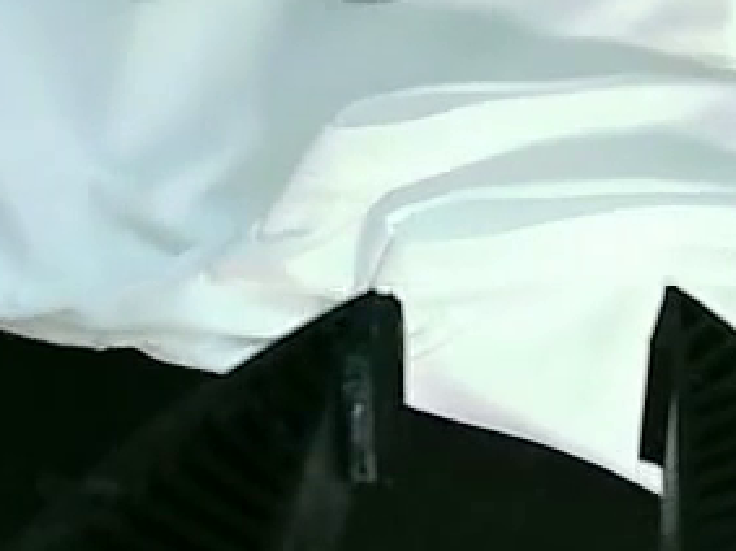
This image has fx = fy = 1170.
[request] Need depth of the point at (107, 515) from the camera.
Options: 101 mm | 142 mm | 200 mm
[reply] 101 mm
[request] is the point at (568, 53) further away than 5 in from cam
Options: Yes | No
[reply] Yes
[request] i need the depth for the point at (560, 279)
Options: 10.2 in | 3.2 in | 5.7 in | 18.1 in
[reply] 10.2 in
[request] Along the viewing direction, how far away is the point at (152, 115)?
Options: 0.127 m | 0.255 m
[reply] 0.255 m
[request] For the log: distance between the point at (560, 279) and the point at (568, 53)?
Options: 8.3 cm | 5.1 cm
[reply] 5.1 cm
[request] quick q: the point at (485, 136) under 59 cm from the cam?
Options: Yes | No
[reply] Yes
